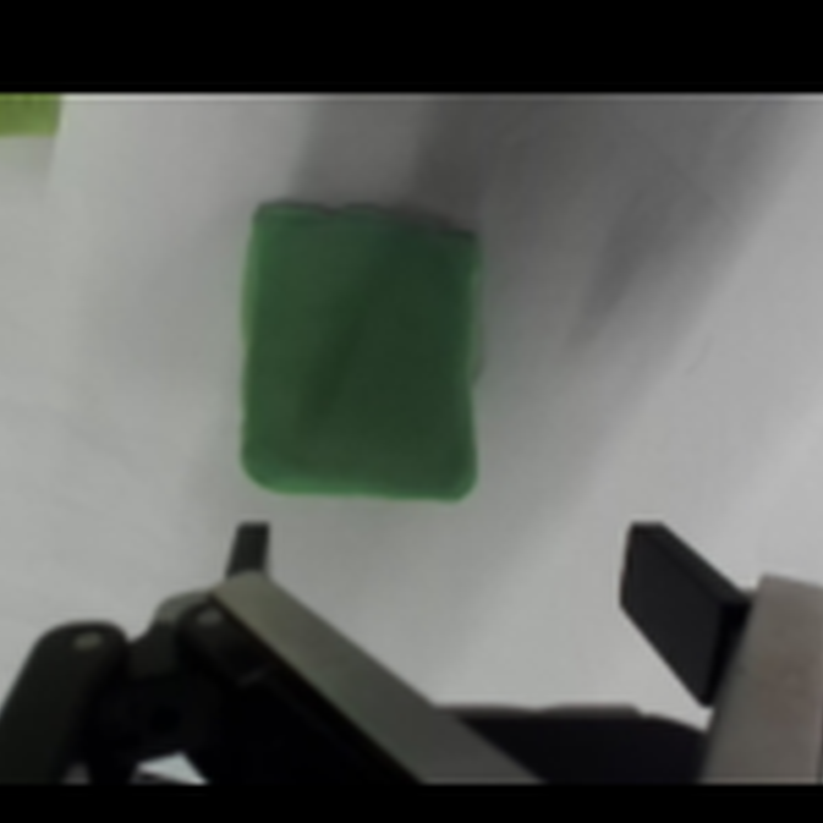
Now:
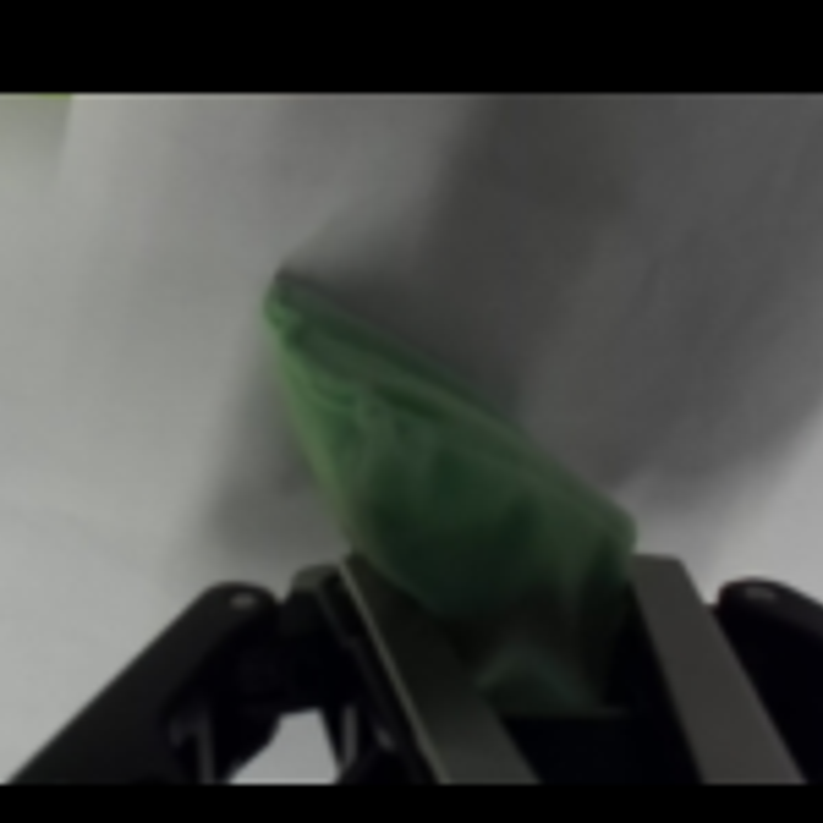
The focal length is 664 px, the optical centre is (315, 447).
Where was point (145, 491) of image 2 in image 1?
[106, 389]
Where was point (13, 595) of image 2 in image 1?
[18, 465]
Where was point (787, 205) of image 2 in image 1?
[489, 203]
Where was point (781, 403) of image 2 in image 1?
[506, 327]
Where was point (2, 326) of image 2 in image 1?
[11, 279]
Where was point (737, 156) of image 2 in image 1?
[455, 173]
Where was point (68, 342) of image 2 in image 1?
[54, 289]
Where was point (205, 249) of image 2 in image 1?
[139, 230]
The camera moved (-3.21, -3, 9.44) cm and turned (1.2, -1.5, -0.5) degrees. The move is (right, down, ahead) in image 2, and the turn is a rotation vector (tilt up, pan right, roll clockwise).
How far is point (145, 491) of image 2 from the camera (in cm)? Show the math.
Match in image 1: (106, 389)
Lens distortion: small
With the camera's turn undone = (106, 389) rotated by (-1.2, 1.5, 0.5) degrees = (126, 402)
Disparity in y = 402 − 491 = -89 px
Pixels from centre = 402 − 447 = -45 px
Depth = (focal length × move down − pixels from centre × move ahead) / disparity = (664 × (-3) − (-45) × 9.44) / (-89) = (-1992 − (-424.8)) / (-89) = -1567.2 / (-89) = 17.6 cm
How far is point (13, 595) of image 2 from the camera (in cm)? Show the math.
Match in image 1: (18, 465)
Lens distortion: small
With the camera's turn undone = (18, 465) rotated by (-1.2, 1.5, 0.5) degrees = (38, 476)
Disparity in y = 476 − 595 = -119 px
Pixels from centre = 476 − 447 = 29 px
Depth = (focal length × move down − pixels from centre × move ahead) / disparity = (664 × (-3) − 29 × 9.44) / (-119) = (-1992 − 273.76) / (-119) = -2265.76 / (-119) = 19.0 cm
